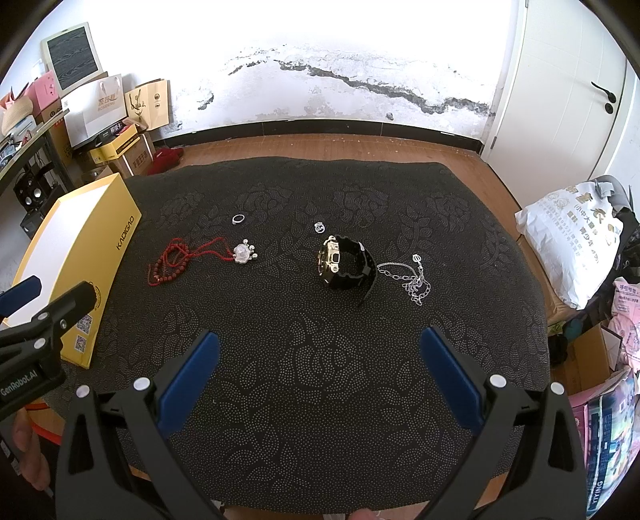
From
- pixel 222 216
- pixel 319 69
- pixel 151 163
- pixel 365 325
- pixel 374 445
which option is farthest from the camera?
pixel 151 163

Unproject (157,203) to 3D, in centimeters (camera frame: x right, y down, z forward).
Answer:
(-32.6, -11.8, 39.9)

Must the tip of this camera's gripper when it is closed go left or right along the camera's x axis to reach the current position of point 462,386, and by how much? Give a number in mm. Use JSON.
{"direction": "right", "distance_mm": 48}

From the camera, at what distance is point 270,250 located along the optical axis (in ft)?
1.075

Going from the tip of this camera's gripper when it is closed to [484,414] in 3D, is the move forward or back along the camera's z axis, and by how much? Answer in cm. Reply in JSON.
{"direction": "back", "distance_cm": 7.6}

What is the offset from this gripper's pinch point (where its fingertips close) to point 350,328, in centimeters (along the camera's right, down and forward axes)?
(3.1, 3.6, 13.4)

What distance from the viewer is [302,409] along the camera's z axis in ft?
0.688

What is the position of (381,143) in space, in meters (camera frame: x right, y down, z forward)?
(0.383, -0.757, 1.408)

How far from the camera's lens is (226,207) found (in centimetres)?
38.0

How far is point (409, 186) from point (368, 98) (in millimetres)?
1228

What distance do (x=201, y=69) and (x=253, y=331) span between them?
163.4 cm

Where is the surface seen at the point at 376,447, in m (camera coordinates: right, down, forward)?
(0.053, 0.180, 0.183)

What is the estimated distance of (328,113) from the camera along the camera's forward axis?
1360 mm

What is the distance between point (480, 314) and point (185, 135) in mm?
1906

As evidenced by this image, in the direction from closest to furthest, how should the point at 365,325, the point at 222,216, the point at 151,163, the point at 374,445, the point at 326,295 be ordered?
the point at 374,445 < the point at 365,325 < the point at 326,295 < the point at 222,216 < the point at 151,163

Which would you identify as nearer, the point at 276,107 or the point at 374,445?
the point at 374,445

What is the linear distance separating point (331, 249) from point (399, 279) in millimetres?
100

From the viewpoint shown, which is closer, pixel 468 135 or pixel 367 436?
pixel 367 436

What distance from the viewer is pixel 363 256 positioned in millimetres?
295

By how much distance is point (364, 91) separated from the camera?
122.8 centimetres

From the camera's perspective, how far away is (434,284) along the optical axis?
29.5 cm

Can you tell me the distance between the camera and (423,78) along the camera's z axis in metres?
1.111

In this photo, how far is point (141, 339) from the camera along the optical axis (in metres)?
0.242

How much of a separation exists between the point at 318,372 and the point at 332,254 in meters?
0.126

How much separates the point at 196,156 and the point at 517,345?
1759 millimetres

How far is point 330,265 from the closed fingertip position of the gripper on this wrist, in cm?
13.9

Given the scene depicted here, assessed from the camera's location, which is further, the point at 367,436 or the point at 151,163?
the point at 151,163
